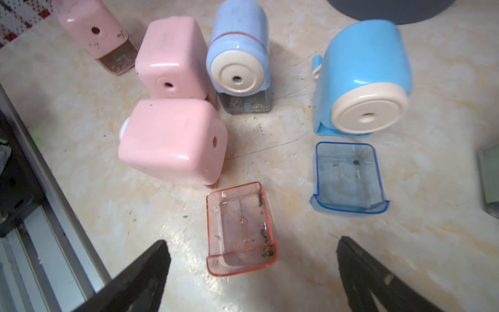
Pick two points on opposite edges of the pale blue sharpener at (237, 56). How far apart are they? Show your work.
Real size ≈ 5.3 cm
Endpoints: (206, 58), (268, 55)
Size in pixels = √((268 - 206)² + (58 - 55)²) = 62 px
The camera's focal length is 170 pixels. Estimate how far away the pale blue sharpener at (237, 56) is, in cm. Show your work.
Depth = focal length × real size / size in pixels = 170 × 5.3 / 62 = 14.5 cm
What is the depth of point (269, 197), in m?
0.179
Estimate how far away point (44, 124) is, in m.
0.256
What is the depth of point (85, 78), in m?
0.281
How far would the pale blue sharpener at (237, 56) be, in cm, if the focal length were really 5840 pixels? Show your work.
Depth = focal length × real size / size in pixels = 5840 × 5.3 / 62 = 499.2 cm
